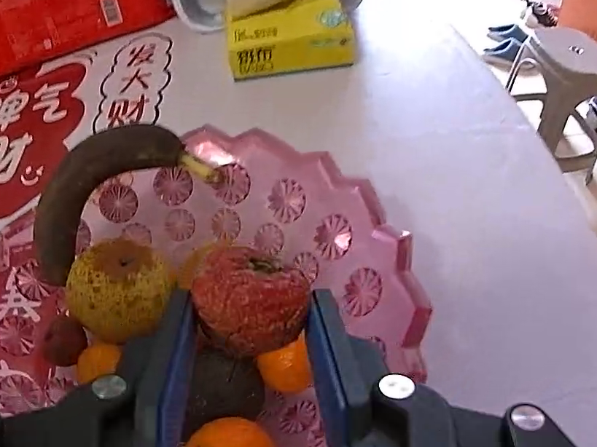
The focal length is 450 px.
(1) Is the red rough-skinned fruit farther from the camera than the grey stool, or is it the other way around? Return JSON.
Solution: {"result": "grey stool"}
(2) Is the red rough-skinned fruit small enough across to fit a 1.6in opening? Return JSON.
Solution: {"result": true}
(3) How much is the distance from the red rough-skinned fruit located at (251, 299) to the grey stool located at (568, 70), in inches? Return JSON.
Solution: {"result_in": 49.2}
